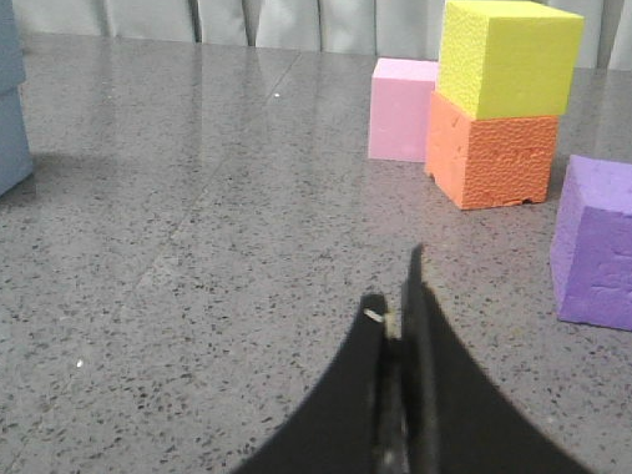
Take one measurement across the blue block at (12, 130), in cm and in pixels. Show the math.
Actual size ≈ 5.8 cm
Edges: (12, 89), (12, 186)
Apparent size = 186 - 89 = 97 px
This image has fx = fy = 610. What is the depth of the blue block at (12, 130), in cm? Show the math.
Distance = focal length · actual size / apparent size = 610 · 5.8 / 97 = 36.5 cm
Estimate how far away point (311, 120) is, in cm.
51.9
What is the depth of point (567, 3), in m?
0.728
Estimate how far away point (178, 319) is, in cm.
26.6
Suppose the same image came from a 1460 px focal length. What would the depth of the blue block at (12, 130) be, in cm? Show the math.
Distance = focal length · actual size / apparent size = 1460 · 5.8 / 97 = 87.3 cm
